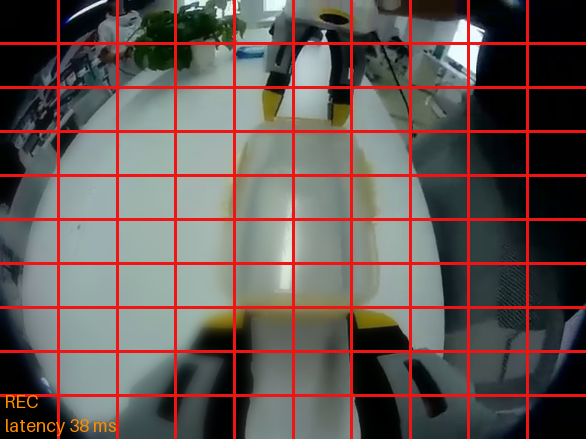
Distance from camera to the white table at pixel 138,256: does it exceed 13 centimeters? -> yes
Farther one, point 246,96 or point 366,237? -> point 246,96
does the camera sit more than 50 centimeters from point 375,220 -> no
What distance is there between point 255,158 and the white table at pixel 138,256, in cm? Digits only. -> 19.7
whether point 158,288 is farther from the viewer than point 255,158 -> no
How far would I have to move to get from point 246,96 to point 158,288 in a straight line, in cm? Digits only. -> 37.9
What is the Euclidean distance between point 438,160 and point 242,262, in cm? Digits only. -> 33.9
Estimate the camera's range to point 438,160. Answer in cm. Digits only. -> 26.1
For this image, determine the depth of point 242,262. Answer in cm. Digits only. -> 17.5
